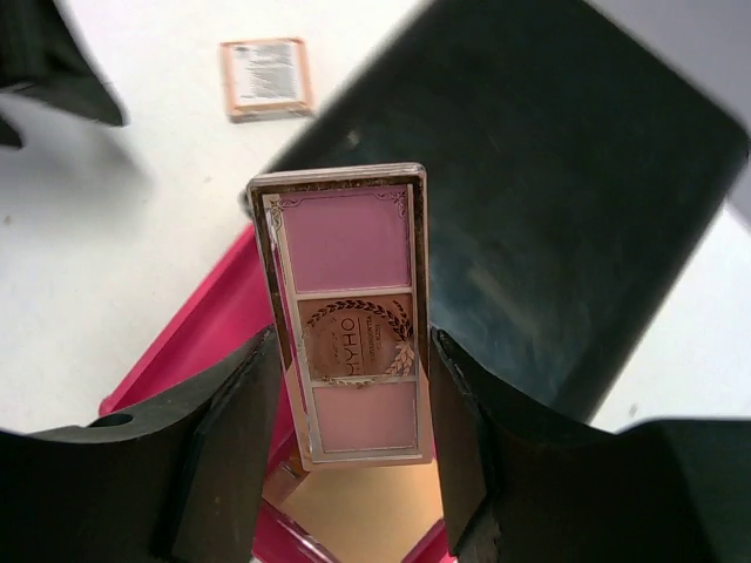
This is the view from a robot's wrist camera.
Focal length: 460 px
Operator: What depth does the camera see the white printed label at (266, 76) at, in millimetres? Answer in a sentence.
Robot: The white printed label at (266, 76) sits 391 mm from the camera.
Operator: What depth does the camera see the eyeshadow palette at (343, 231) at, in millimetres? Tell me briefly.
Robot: The eyeshadow palette at (343, 231) sits 132 mm from the camera.
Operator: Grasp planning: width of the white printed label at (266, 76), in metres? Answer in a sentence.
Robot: The width across the white printed label at (266, 76) works out to 0.056 m.
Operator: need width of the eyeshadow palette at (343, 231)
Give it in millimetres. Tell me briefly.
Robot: The eyeshadow palette at (343, 231) is approximately 47 mm in width.
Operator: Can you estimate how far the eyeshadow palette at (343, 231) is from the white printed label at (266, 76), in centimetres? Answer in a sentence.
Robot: In the real scene, the white printed label at (266, 76) and the eyeshadow palette at (343, 231) are separated by 31.8 cm, point to point.
